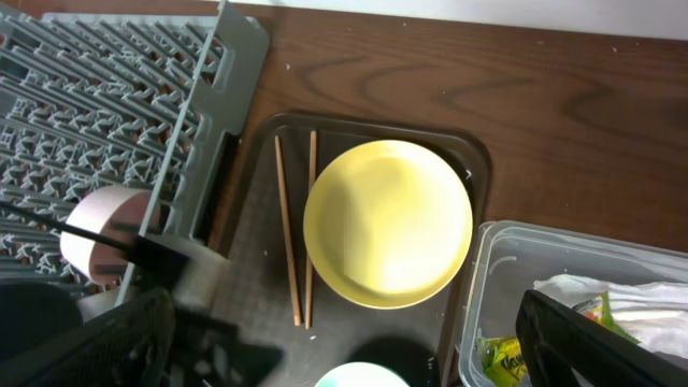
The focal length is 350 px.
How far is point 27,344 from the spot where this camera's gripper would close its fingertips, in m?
0.159

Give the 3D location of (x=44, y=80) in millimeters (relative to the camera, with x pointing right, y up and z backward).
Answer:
(-526, 199, -614)

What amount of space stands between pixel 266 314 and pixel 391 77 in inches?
13.09

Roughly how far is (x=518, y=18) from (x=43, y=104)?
76.4 centimetres

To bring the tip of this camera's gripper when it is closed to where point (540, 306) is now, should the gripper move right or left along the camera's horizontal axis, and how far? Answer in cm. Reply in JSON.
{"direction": "right", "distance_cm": 4.8}

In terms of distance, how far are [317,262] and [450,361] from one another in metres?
0.172

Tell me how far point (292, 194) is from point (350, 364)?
209 mm

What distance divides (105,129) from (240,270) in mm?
332

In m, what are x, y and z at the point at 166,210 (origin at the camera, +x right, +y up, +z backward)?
(-0.207, -0.022, -0.411)

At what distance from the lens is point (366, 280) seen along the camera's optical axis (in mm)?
392

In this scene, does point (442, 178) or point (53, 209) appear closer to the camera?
point (442, 178)

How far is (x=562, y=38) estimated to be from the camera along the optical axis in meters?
0.397

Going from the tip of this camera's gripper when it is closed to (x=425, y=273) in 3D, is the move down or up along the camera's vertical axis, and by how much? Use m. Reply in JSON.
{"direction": "down", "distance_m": 0.053}

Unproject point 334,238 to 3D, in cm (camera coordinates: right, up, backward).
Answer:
(-0.7, -5.5, -41.4)

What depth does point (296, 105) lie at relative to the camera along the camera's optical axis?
1.561 ft

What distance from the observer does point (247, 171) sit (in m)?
0.472

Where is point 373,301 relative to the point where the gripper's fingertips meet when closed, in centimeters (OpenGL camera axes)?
(3.5, -8.3, -28.2)

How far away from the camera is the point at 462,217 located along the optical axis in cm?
36.8

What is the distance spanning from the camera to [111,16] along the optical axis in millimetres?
491

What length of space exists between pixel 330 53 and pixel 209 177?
0.236 metres

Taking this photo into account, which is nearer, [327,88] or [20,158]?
[327,88]

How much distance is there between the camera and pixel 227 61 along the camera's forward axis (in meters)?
0.445

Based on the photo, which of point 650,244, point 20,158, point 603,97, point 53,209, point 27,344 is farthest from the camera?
point 20,158

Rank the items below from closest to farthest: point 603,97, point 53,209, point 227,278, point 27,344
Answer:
point 27,344 → point 603,97 → point 227,278 → point 53,209

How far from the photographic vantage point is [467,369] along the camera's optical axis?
287 mm

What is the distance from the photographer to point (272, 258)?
1.417 feet

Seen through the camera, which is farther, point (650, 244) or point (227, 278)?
point (227, 278)
